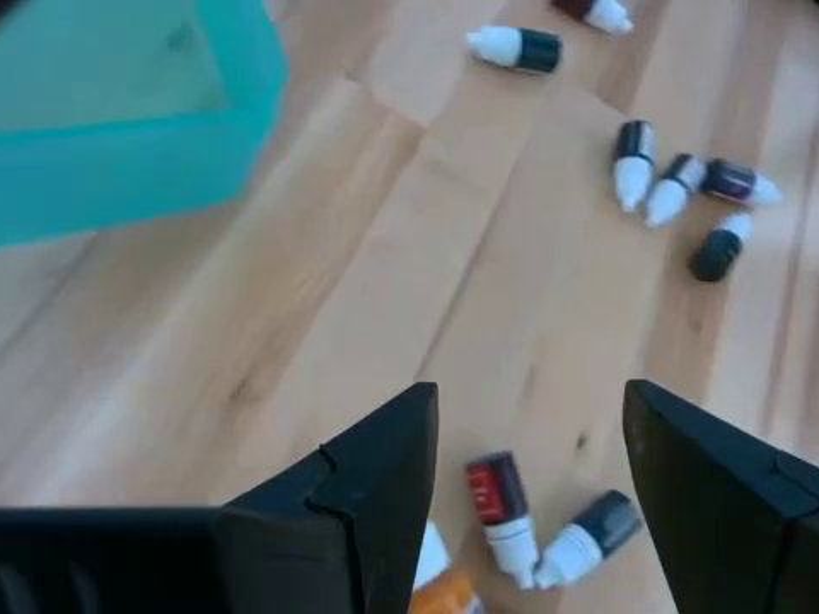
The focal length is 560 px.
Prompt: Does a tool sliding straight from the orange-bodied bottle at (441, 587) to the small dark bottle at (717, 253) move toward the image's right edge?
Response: yes

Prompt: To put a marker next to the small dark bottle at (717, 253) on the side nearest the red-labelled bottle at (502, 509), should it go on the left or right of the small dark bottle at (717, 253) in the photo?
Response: left

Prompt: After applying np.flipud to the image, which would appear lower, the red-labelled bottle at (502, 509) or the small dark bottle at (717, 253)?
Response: the small dark bottle

